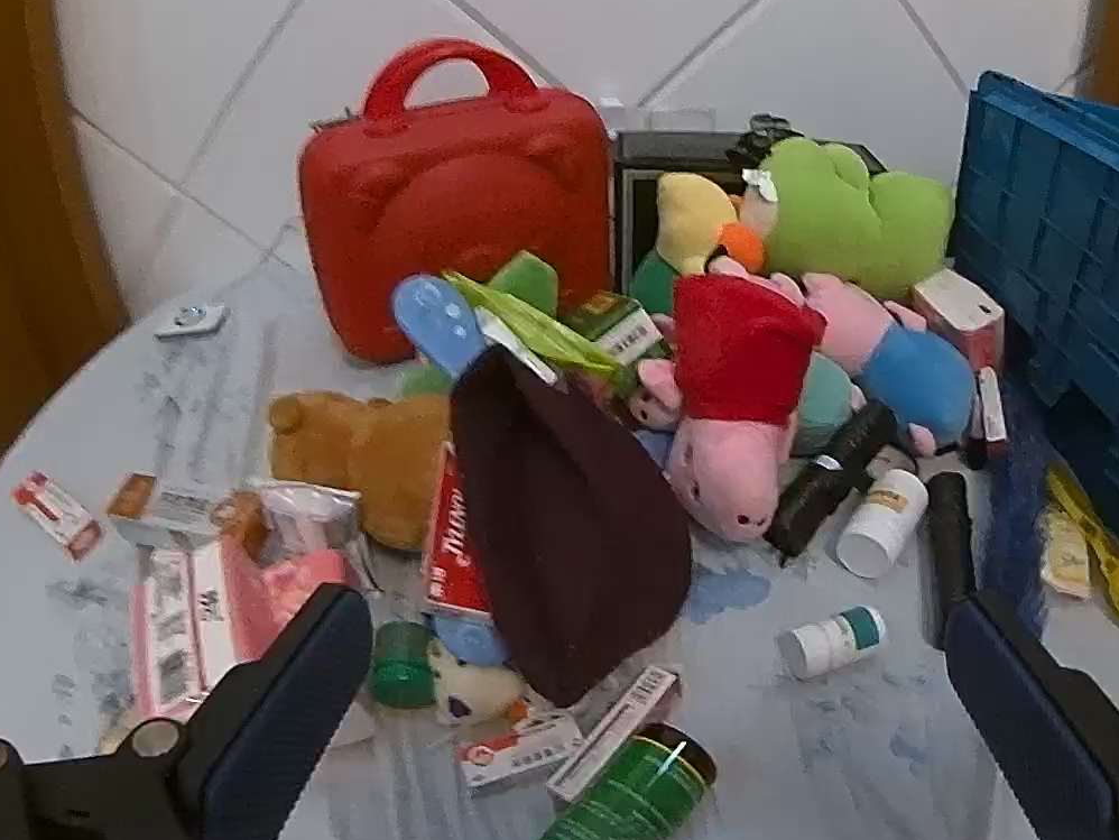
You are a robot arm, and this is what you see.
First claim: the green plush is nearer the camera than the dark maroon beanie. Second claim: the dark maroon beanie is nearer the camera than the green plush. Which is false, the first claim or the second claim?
the first claim

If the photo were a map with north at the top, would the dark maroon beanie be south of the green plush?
yes

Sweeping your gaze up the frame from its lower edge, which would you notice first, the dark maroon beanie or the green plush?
the dark maroon beanie

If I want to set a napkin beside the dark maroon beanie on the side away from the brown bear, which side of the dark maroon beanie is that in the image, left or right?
right

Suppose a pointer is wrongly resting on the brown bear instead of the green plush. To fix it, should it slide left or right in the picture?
right

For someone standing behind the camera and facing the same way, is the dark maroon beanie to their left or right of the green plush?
left

